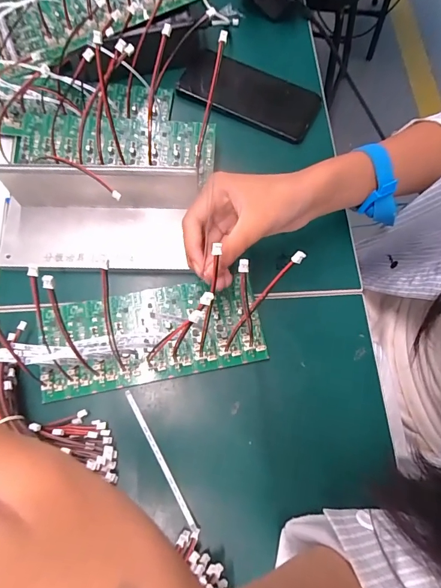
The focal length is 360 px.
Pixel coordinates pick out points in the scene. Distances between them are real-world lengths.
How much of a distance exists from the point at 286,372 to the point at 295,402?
2.6cm

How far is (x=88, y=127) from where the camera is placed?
37.2 centimetres

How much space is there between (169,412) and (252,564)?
0.132 metres

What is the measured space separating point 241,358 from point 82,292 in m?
0.165

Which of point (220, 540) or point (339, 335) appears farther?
point (339, 335)

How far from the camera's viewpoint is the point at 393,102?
142.7 cm

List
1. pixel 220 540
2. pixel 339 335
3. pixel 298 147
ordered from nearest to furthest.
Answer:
pixel 220 540
pixel 339 335
pixel 298 147

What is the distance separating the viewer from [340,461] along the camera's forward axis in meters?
0.292

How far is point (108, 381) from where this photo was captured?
309mm

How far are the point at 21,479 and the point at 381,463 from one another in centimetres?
27.5

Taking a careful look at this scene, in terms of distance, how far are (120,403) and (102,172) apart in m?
0.199

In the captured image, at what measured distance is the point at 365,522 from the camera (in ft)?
0.705

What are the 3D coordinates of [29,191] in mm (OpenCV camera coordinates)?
(-177, -94, 333)

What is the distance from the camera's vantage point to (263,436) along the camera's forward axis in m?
0.307

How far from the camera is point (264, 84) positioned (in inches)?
16.64

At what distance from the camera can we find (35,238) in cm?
34.8

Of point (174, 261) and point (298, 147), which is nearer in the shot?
point (174, 261)

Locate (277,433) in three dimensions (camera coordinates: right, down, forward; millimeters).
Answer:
(48, 119, 307)

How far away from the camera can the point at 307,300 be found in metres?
0.351

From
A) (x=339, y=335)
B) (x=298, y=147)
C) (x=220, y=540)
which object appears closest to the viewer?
(x=220, y=540)

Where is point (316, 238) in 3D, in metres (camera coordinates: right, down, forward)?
(0.092, -0.053, 0.354)

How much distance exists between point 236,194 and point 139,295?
129 millimetres

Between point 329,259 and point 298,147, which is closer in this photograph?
point 329,259
